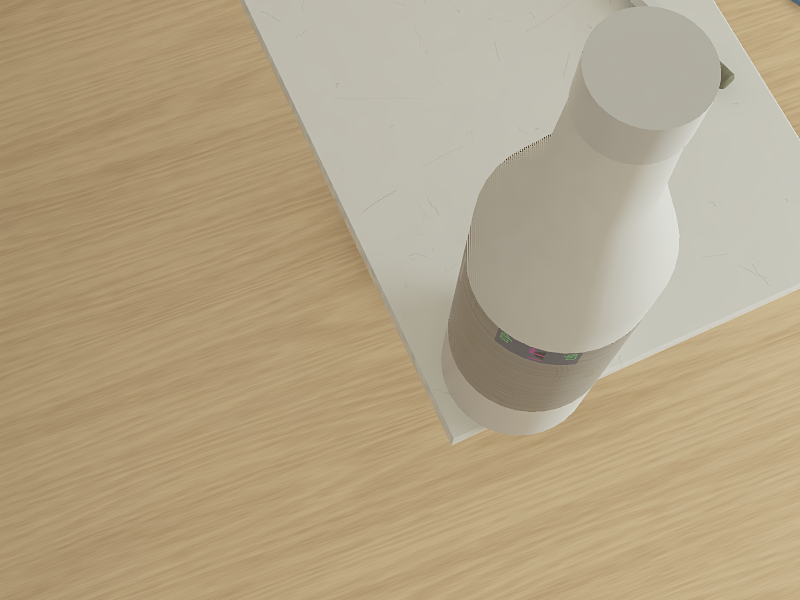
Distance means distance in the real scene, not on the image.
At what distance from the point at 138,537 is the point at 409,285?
202 mm

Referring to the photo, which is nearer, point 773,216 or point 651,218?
point 651,218

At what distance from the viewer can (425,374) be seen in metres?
0.467

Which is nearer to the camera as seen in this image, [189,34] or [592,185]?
[592,185]

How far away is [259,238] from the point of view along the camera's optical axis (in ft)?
2.052

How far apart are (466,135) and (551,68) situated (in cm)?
5.0

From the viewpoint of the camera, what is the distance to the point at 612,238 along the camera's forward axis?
0.299m

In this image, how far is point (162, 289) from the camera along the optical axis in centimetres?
61.5

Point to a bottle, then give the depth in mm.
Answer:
[578, 227], 298 mm

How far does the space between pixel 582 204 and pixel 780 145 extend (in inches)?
9.89

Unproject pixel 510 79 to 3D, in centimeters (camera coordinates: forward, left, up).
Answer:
(51.1, -4.8, 9.6)

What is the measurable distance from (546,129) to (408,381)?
163 mm

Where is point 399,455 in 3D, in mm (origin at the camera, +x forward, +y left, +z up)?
(590, 0, -78)

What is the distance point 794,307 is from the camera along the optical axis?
62.3cm

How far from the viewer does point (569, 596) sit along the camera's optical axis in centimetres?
57.1

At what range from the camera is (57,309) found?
609 millimetres

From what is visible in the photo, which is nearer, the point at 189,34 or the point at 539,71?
the point at 539,71

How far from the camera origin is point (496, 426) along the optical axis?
1.484 feet
